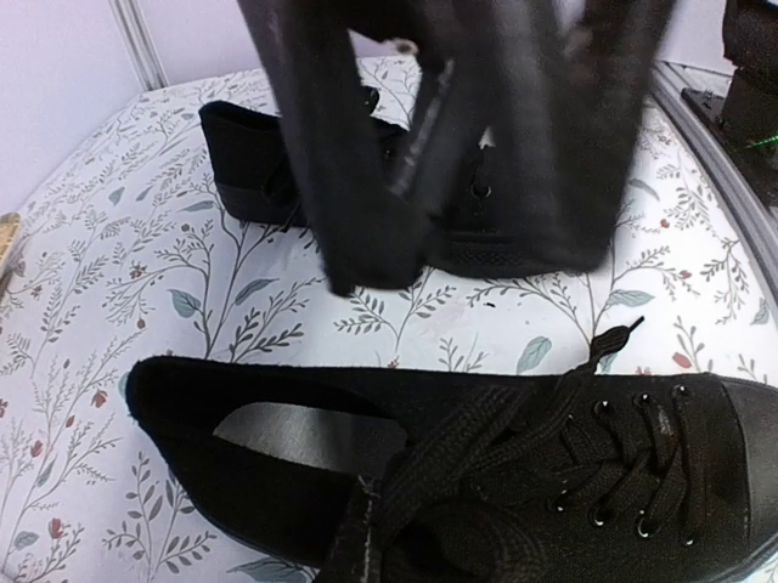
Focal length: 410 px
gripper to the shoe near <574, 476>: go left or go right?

right

